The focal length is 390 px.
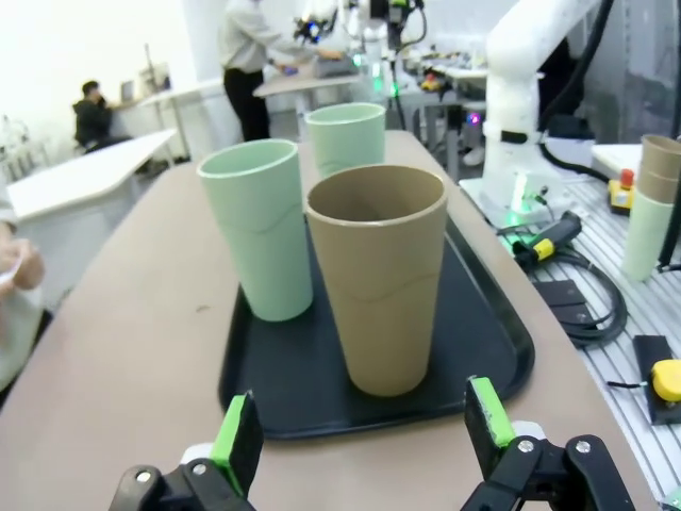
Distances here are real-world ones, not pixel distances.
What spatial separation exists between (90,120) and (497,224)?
3.98 meters

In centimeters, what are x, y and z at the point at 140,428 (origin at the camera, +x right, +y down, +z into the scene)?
(-17.1, 14.3, 28.3)

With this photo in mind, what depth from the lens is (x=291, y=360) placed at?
13.17 inches

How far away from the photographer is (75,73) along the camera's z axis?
343.7 centimetres

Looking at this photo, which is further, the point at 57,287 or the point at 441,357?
the point at 57,287

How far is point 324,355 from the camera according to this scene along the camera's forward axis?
13.17 inches

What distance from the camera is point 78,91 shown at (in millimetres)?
3585

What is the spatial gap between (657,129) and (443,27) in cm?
211.9

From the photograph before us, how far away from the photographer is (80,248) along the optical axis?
4.201ft

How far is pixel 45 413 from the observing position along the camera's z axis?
294mm

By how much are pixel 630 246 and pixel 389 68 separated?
1835 mm

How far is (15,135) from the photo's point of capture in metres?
3.64

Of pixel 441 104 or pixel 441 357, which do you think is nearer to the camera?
pixel 441 357

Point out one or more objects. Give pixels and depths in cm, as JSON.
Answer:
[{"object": "green cup", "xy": [261, 228], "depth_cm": 31.2}, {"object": "brown cup", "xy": [378, 289], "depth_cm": 21.8}]

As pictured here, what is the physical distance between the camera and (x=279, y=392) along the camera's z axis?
1.000ft

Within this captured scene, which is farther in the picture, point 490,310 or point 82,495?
point 490,310

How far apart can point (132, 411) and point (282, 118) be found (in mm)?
3505

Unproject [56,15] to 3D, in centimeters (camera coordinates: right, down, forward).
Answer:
(-335.0, -292.6, 298.5)
